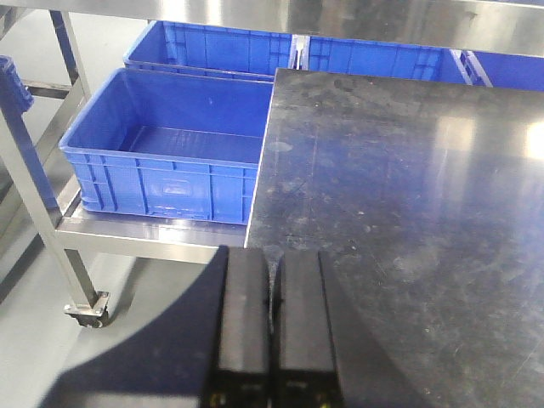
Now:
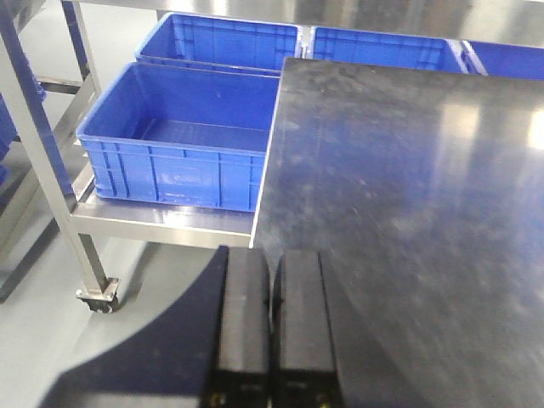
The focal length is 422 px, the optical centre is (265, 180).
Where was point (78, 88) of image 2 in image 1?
[67, 93]
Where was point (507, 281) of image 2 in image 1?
[524, 331]
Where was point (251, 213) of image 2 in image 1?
[244, 227]
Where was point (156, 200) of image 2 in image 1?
[145, 213]
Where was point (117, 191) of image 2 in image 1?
[104, 204]
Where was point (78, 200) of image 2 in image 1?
[63, 214]
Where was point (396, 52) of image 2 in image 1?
[393, 55]
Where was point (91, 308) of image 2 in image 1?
[80, 324]
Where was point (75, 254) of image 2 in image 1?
[61, 269]
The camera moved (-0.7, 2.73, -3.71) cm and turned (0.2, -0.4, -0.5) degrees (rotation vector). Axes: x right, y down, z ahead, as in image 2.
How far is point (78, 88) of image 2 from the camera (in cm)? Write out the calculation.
Same point in image 1: (67, 93)
Lens distortion: small
Without the rotation = (67, 93) rotated by (-0.2, 0.4, 0.5) degrees = (71, 93)
Shift in x = 71 - 78 = -7 px, too small to triangulate
Depth ≈ 155.2 cm
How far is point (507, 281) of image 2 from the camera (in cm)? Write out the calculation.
Same point in image 1: (524, 331)
Lens distortion: small
Without the rotation = (524, 331) rotated by (-0.2, 0.4, 0.5) degrees = (527, 336)
Shift in y = 336 - 281 = 55 px
Pixels from centre = 336 - 180 = 156 px
Depth = (focal length × move down - pixels from centre × move ahead) / shift = (422 × 2.73 - 156 × (-3.71)) / 55 = (1152.06 - (-578.76)) / 55 = 1730.82 / 55 = 31.5 cm
